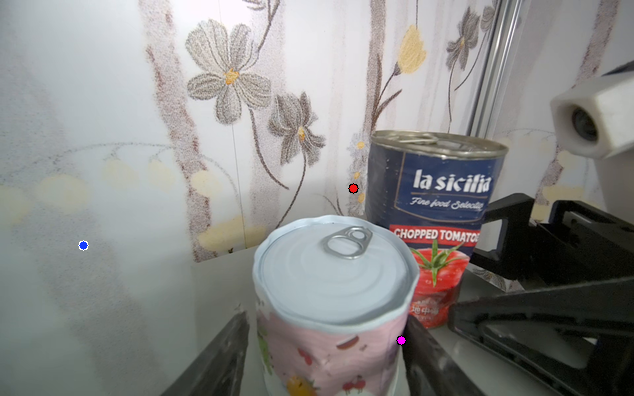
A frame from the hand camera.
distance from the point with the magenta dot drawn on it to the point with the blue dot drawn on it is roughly 305 millimetres
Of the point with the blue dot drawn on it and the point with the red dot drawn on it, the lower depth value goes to the point with the blue dot drawn on it.
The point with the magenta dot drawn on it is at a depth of 89 millimetres.
